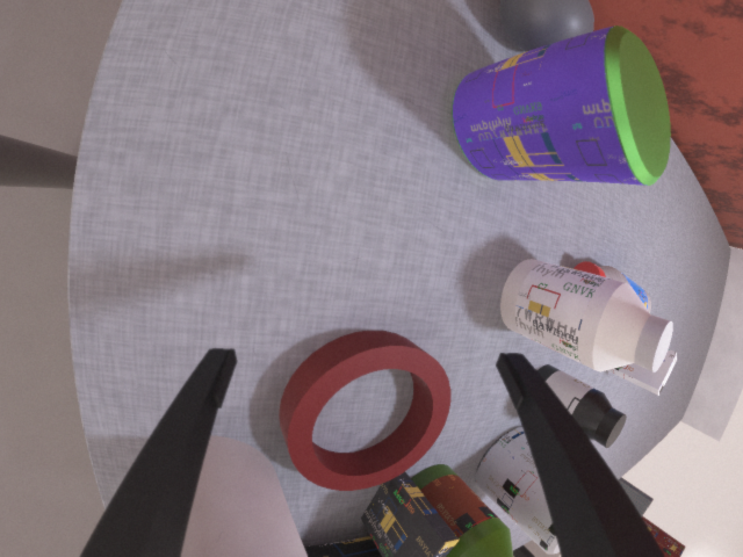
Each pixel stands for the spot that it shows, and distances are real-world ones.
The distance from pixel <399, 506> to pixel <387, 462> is 0.042 metres.
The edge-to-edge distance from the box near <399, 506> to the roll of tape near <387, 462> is 0.018 metres.
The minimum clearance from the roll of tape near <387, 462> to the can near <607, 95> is 0.111 metres.
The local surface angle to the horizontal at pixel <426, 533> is 90°.
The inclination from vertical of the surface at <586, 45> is 0°.
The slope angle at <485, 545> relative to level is 59°.
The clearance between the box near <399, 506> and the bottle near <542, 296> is 0.133 metres.
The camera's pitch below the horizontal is 62°.
